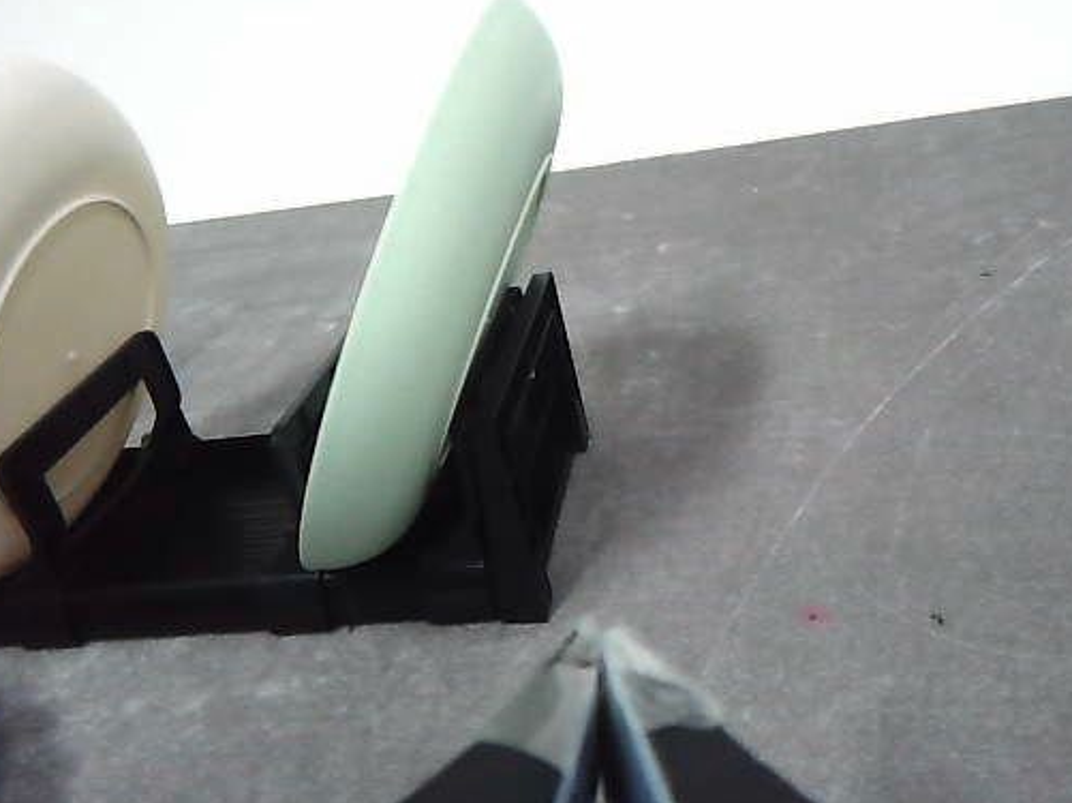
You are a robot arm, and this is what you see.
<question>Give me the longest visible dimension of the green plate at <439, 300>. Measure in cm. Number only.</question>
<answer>17.6</answer>
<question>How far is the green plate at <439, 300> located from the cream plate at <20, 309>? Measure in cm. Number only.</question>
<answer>16.4</answer>
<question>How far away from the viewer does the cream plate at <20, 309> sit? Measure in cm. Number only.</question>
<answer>31.4</answer>
